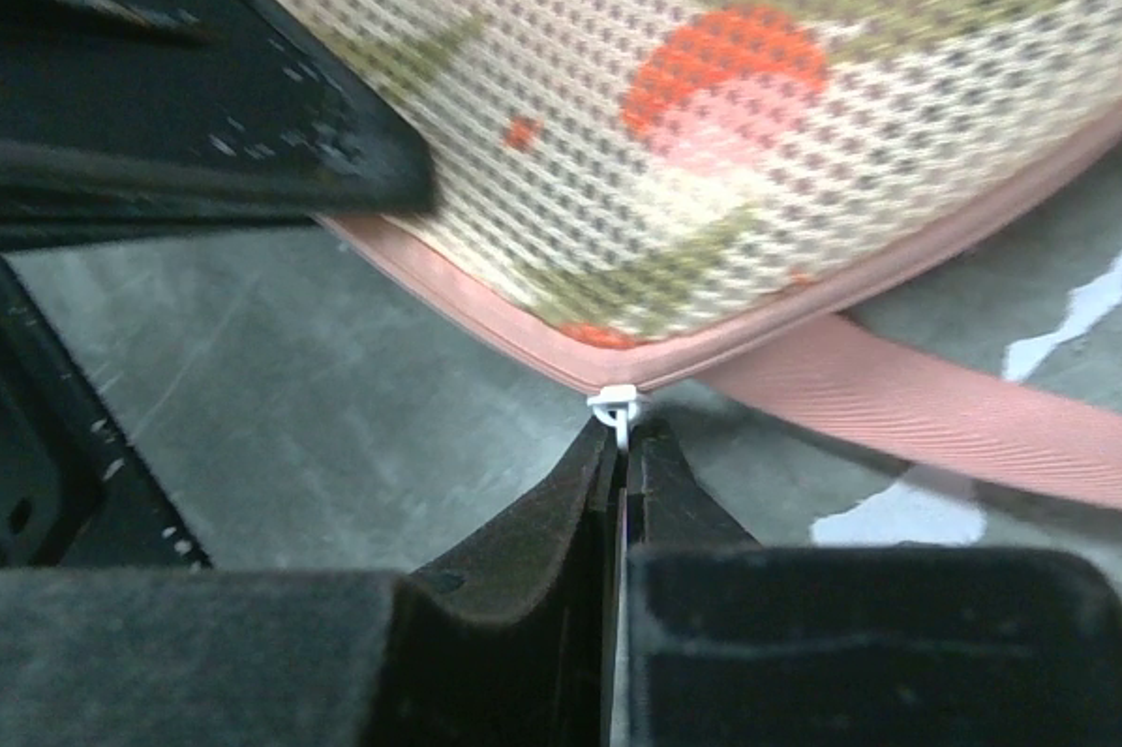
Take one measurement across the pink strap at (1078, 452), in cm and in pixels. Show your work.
Actual span ≈ 1.4 cm
Edges: (1065, 497), (1093, 408)
Apparent span = √((1093 - 1065)² + (497 - 408)²) = 93 px
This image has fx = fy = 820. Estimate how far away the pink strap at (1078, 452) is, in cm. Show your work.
Distance = focal length × actual span / apparent span = 820 × 1.4 / 93 = 12.3 cm
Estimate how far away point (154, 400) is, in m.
0.21
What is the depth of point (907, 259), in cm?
11.6
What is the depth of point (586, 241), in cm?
12.2
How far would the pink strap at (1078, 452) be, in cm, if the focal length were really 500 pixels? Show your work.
Distance = focal length × actual span / apparent span = 500 × 1.4 / 93 = 7.5 cm
